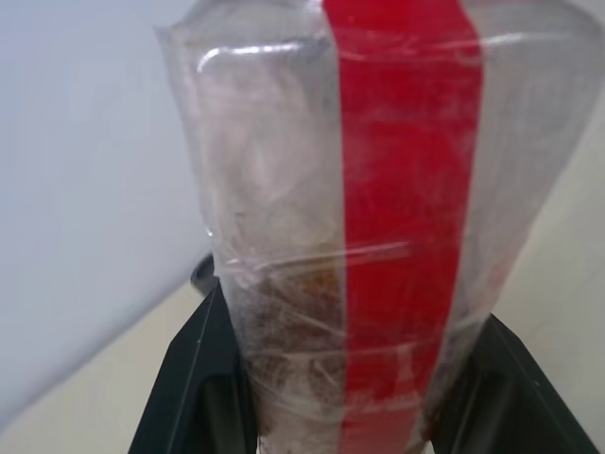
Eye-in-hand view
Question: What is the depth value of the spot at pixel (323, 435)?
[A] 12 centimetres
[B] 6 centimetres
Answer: [B]

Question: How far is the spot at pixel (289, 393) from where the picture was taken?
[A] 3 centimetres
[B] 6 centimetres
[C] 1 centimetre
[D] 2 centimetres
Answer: [B]

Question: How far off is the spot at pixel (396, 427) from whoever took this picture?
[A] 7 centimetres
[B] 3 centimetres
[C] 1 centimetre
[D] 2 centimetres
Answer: [A]

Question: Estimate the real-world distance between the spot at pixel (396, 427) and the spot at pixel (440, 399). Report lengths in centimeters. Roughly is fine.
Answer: 1 centimetre

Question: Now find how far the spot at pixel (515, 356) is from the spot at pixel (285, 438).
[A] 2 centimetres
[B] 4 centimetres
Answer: [B]

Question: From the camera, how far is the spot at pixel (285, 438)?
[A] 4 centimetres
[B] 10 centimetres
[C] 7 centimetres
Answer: [C]

